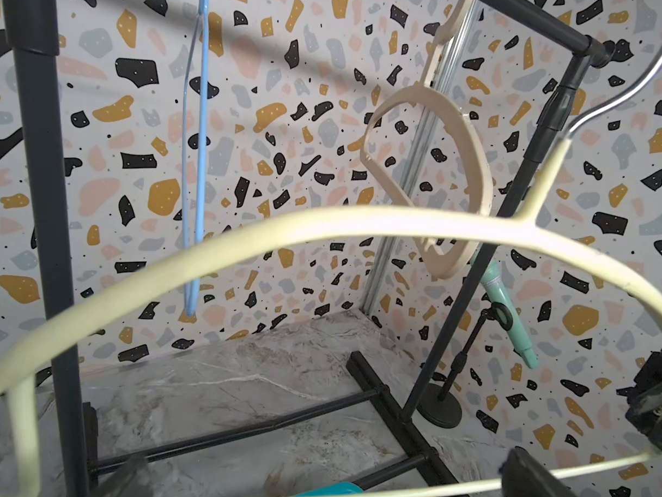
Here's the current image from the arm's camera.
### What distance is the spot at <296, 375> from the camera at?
approx. 810 mm

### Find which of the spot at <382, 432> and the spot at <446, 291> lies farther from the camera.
the spot at <446, 291>

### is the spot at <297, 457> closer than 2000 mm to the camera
yes

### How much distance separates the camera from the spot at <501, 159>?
approx. 859 mm

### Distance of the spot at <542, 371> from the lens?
approx. 809 mm

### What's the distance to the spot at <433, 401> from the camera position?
approx. 838 mm

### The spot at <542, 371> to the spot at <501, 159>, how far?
approx. 454 mm

